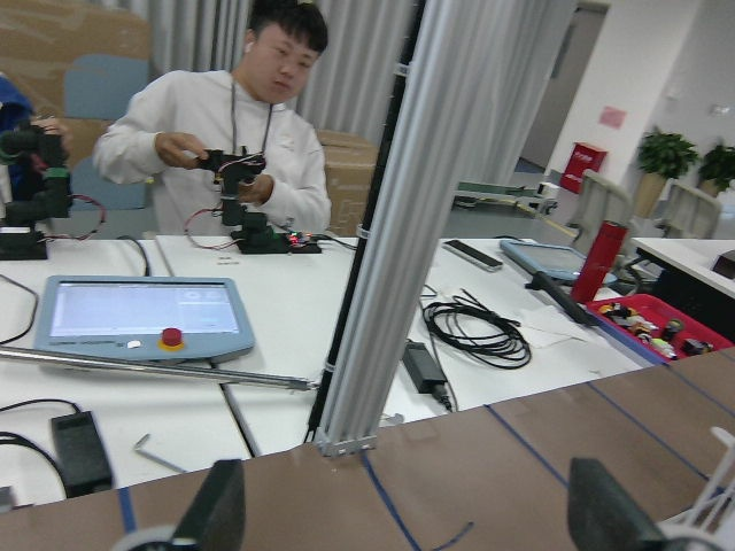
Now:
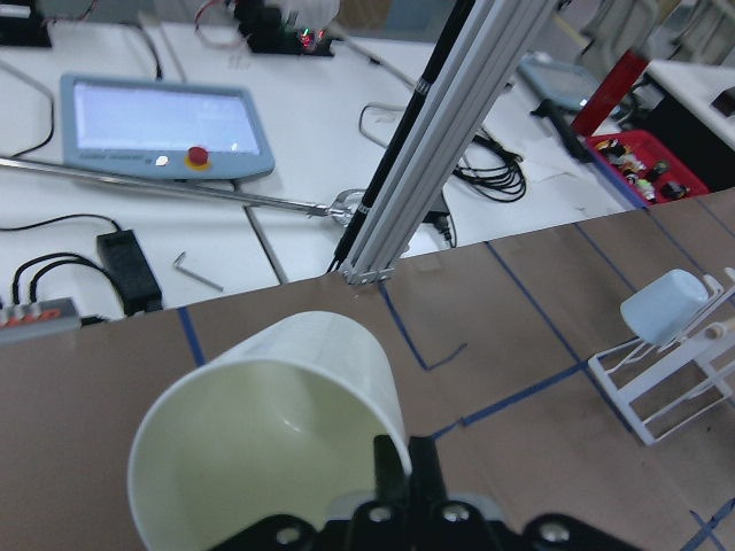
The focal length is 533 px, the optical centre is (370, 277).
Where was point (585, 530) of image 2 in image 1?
on the gripper
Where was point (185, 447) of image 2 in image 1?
out of view
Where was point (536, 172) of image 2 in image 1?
[540, 338]
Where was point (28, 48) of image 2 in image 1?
[24, 261]
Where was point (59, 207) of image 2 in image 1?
[21, 393]
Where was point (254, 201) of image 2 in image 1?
[228, 377]
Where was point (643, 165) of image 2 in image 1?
[655, 325]
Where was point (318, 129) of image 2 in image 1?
[306, 310]
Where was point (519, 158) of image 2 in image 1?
[516, 324]
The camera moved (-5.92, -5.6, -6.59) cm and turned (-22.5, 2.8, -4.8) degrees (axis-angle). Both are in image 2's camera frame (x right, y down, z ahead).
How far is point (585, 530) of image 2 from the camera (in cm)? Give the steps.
Match in image 1: it moves with the camera, so can't triangulate
Depth by eye ≈ 10.6 cm
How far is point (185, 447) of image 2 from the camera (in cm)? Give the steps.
Match in image 1: out of view, so can't triangulate
Depth by eye ≈ 17.1 cm
